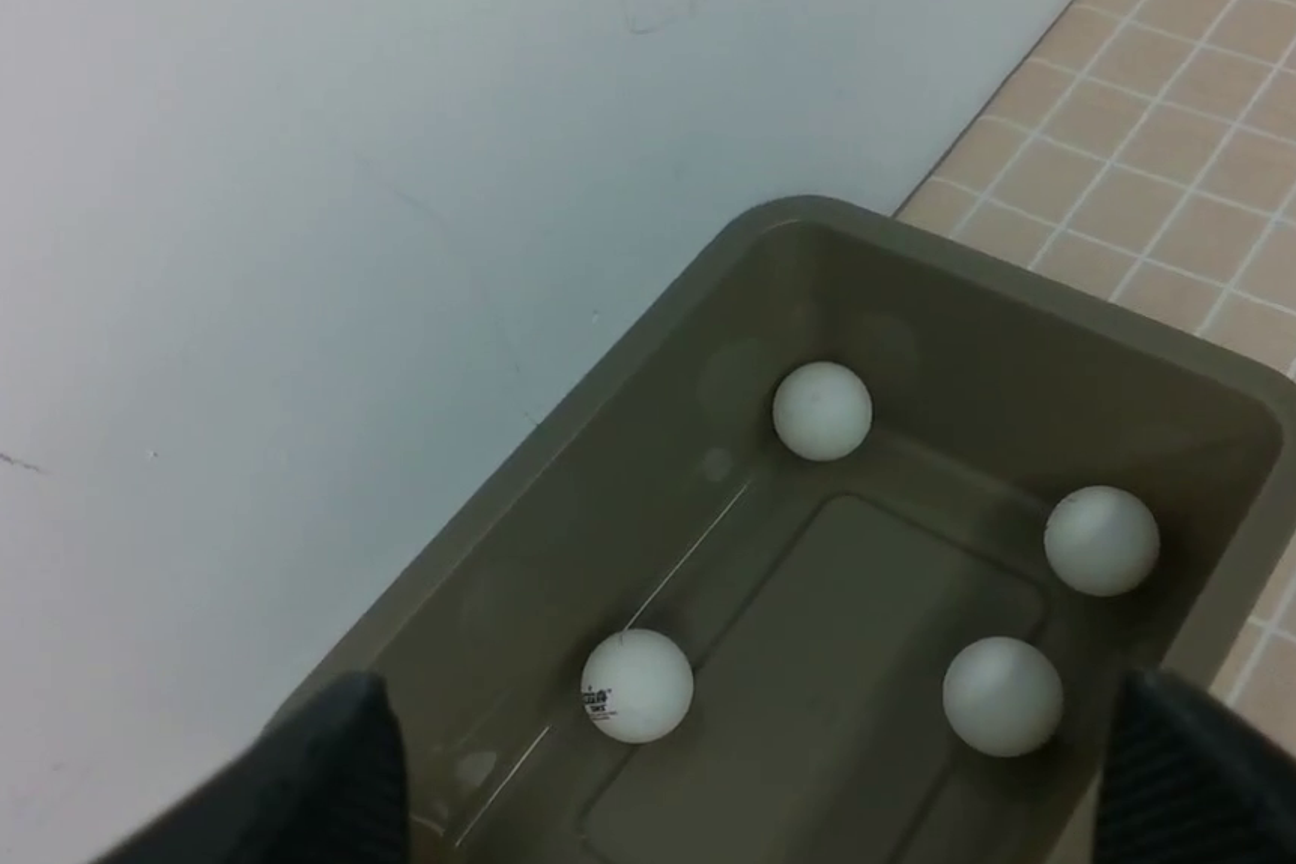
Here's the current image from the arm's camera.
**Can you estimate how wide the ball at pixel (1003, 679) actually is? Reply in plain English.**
Probably around 39 millimetres.

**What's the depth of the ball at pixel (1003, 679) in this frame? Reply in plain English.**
It's roughly 452 millimetres from the lens.

